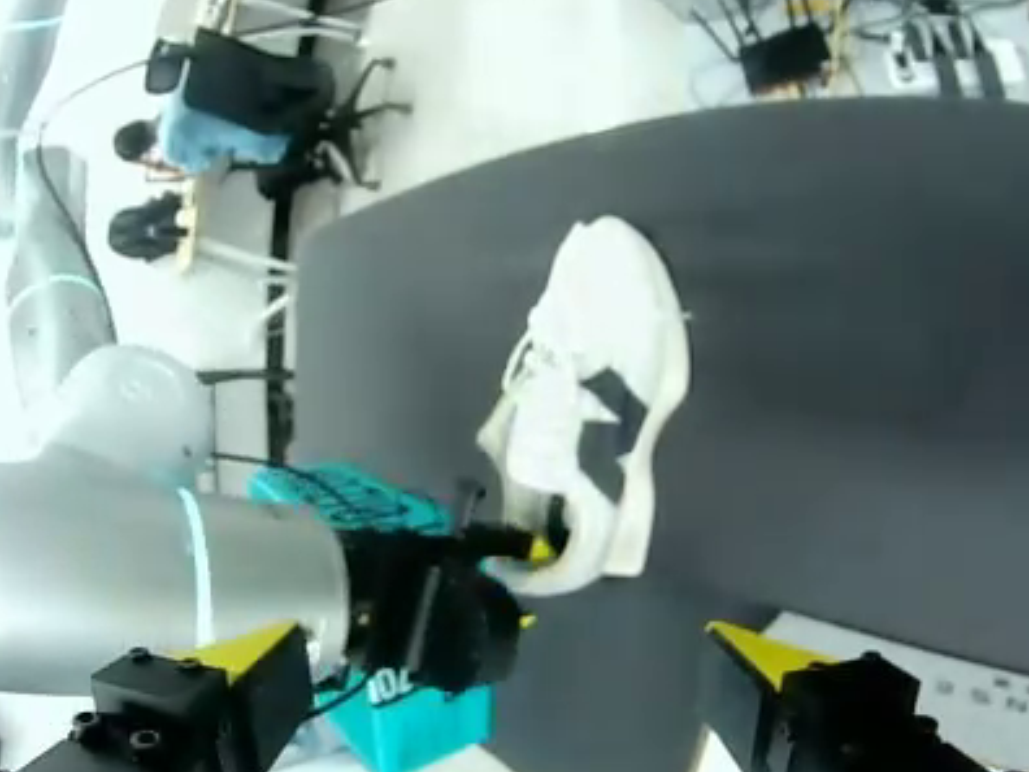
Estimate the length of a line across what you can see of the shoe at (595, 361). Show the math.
Real span: about 28.4 cm
Opposite edges: (539, 595), (628, 226)
Span in the image = sqrt((628 - 539)^2 + (595 - 226)^2) = 380 px
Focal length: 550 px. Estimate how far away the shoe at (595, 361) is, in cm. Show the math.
Distance from the camera = focal length * real span / span in the image = 550 * 28.4 / 380 = 41.1 cm
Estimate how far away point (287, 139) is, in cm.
192.4
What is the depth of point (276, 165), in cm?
203.3
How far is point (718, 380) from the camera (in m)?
0.373
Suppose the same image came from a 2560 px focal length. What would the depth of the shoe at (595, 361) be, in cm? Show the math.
Distance from the camera = focal length * real span / span in the image = 2560 * 28.4 / 380 = 191.3 cm
